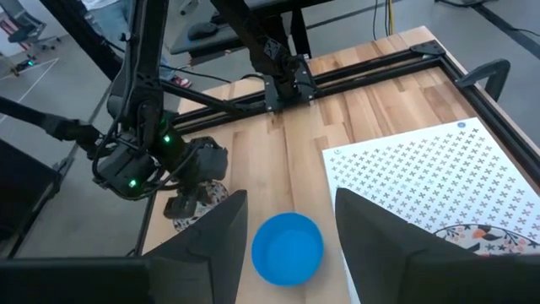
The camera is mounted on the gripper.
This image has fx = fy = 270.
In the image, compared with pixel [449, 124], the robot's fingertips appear lower.
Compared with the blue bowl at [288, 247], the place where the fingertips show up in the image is higher.
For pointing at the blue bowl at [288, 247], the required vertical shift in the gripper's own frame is down.
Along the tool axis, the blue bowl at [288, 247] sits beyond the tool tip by 29.6 centimeters.
